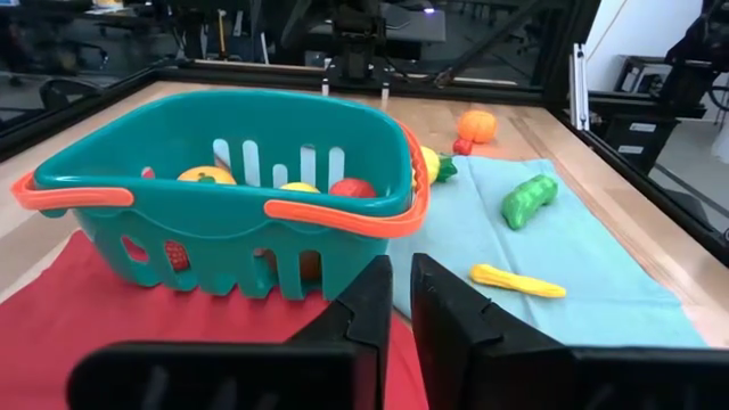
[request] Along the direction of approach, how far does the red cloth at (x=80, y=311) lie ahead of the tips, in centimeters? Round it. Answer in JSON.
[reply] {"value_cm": 10}
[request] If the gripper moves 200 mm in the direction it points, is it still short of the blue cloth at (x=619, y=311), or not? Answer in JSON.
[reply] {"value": false}
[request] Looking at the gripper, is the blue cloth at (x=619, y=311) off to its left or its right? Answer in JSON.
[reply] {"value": "right"}
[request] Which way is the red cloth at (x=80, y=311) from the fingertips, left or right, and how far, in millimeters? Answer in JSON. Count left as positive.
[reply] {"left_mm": 198}
